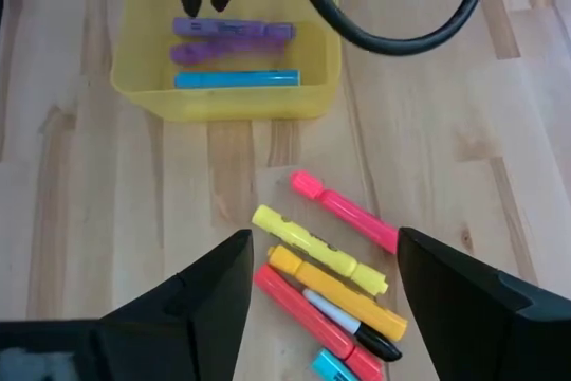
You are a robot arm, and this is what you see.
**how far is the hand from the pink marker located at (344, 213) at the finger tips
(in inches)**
~6.9 inches

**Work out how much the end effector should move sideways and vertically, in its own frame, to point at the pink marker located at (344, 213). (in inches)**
1.0 inches right, 2.5 inches down

